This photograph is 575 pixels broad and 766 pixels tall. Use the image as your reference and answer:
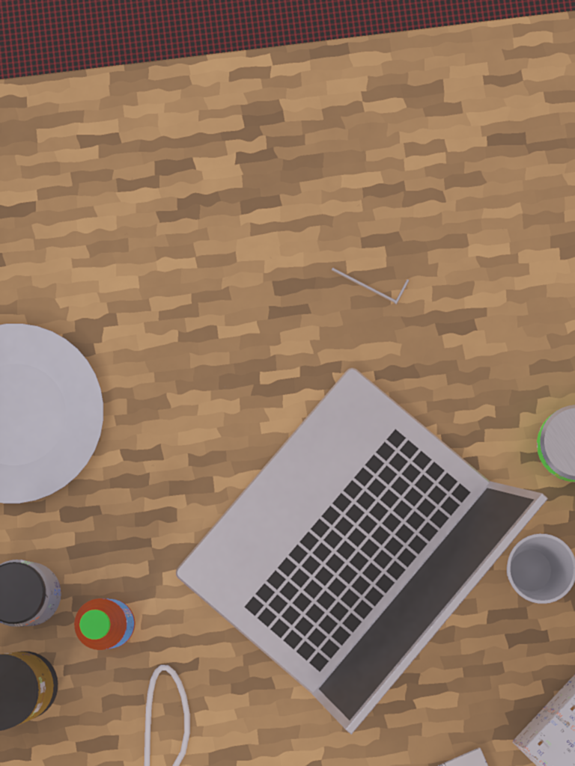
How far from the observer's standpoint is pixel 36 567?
1.829m

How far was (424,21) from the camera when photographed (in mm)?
2809

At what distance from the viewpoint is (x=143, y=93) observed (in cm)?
200.1

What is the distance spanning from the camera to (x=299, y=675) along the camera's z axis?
189.9cm

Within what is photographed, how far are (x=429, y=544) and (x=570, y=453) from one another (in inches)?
7.38

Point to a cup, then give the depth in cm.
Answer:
(541, 568), 192.3 cm

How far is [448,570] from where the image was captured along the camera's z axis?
5.943 feet

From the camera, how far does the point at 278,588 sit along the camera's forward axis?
6.270 ft

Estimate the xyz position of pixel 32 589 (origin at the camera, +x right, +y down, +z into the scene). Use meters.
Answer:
(-0.269, 0.219, 1.807)

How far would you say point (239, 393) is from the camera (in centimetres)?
195.4

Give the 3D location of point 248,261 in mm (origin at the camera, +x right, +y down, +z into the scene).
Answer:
(-45, -140, 1974)

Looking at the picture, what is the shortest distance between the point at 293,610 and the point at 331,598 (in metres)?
0.045

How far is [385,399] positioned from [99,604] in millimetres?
404

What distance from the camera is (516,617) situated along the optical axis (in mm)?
1920

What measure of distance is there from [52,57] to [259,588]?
1.223 m

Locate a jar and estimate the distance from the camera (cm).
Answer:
(27, 593), 180.7 cm
